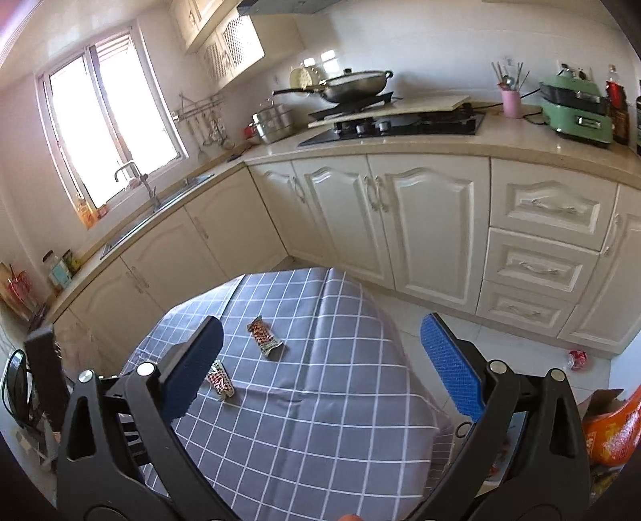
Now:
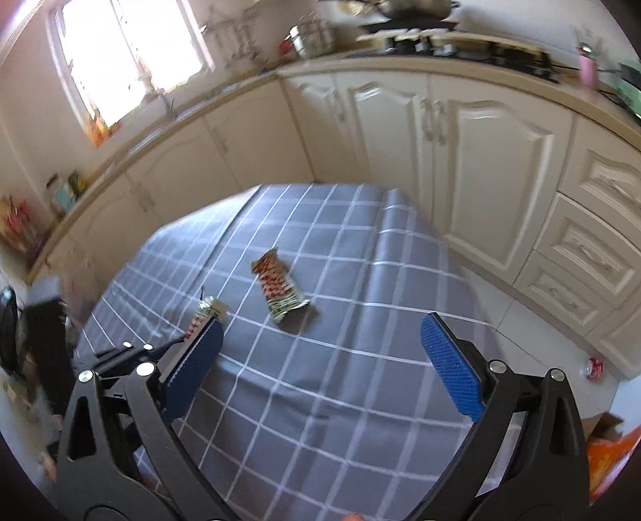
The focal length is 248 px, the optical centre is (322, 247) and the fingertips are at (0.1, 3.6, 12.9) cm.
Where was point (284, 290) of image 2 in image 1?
[268, 339]
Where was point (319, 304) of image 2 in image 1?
[289, 343]
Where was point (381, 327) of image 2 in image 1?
[324, 349]
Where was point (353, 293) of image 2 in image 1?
[308, 335]
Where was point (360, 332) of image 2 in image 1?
[312, 354]
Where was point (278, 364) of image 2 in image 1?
[269, 378]
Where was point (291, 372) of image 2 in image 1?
[277, 381]
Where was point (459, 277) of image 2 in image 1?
[371, 317]
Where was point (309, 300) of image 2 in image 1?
[283, 342]
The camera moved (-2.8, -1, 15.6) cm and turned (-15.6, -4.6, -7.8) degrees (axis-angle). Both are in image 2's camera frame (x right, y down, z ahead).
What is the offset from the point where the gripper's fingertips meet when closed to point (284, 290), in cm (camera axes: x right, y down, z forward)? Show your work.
Match in image 1: (268, 339)
Lens distortion: too large to triangulate
Depth by eye ≈ 20.9 cm
Right of the camera = (x - centre x) × depth / focal length = (284 - 322) × 20.9 / 248 = -3.2 cm
Down from the camera = (y - centre y) × depth / focal length = (290 - 247) × 20.9 / 248 = 3.6 cm
From the fingertips = (right, down, depth) - fingertips = (-3.2, 3.6, 20.9) - (0.1, 3.6, 12.9) = (-3.3, 0.0, 8.0) cm
Between the fingers? no
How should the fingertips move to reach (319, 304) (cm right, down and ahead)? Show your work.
Match in image 1: (289, 343)
Lens distortion: too large to triangulate
Depth by eye ≈ 19.8 cm
Right of the camera = (x - centre x) × depth / focal length = (319 - 322) × 19.8 / 248 = -0.2 cm
Down from the camera = (y - centre y) × depth / focal length = (304 - 247) × 19.8 / 248 = 4.6 cm
From the fingertips = (right, down, depth) - fingertips = (-0.2, 4.6, 19.8) - (0.1, 3.6, 12.9) = (-0.3, 1.0, 6.9) cm
Between the fingers? no
